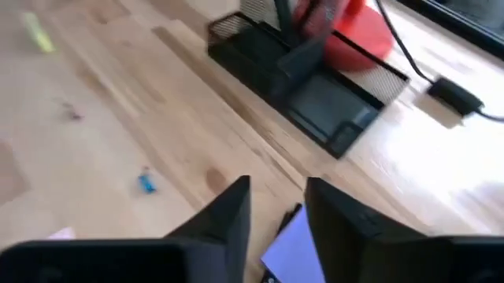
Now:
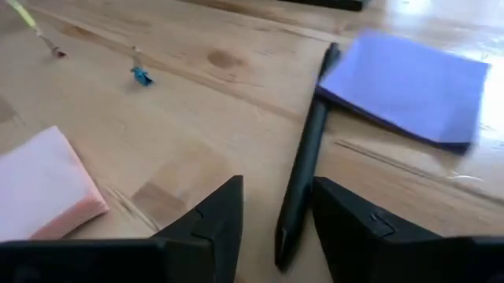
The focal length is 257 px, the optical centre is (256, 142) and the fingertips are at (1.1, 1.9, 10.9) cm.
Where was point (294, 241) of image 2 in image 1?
out of view
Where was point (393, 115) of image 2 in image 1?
out of view
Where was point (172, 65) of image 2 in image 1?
[175, 173]
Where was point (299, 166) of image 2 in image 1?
out of view
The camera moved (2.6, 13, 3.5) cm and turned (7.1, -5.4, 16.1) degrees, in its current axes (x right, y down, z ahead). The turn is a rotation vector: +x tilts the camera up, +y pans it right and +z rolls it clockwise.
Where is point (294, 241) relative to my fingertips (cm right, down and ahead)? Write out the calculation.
Match in image 1: out of view, so can't triangulate
Estimated depth ≈ 9.8 cm
Right of the camera = (x − centre x) × depth / focal length = (294 − 256) × 9.8 / 257 = 1.4 cm
Down from the camera = (y − centre y) × depth / focal length = (241 − 142) × 9.8 / 257 = 3.8 cm
From the fingertips = (right, down, depth) − fingertips = (1.4, 3.8, 9.8) − (1.1, 1.9, 10.9) = (0.3, 1.9, -1.1) cm
Is that point where the fingertips would close? maybe
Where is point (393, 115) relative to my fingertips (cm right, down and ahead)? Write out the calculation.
Match in image 1: out of view, so can't triangulate
Estimated depth ≈ 13.1 cm
Right of the camera = (x − centre x) × depth / focal length = (393 − 256) × 13.1 / 257 = 7.0 cm
Down from the camera = (y − centre y) × depth / focal length = (115 − 142) × 13.1 / 257 = -1.4 cm
From the fingertips = (right, down, depth) − fingertips = (7.0, -1.4, 13.1) − (1.1, 1.9, 10.9) = (5.9, -3.3, 2.2) cm
Is that point where the fingertips would close? no
